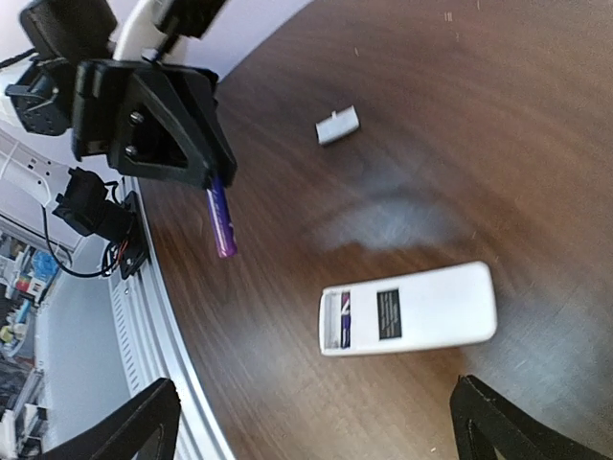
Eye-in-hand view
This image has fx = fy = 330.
For the fingertips to be even with the dark label located at (x=388, y=301), the arm must advance one hundred twenty-three millimetres.
The lateral shift required before the jaws line up with the dark label located at (x=388, y=301) is fifty-three millimetres right.
